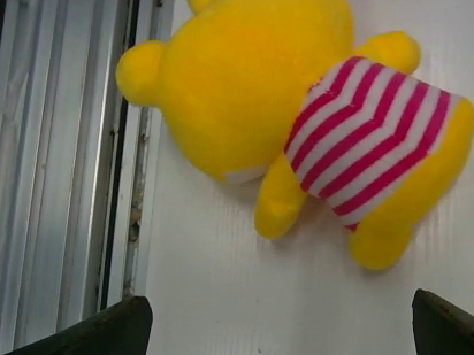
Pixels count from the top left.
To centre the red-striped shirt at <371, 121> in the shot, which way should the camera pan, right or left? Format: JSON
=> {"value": "right"}
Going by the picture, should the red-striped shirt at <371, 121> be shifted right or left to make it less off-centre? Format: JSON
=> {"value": "left"}
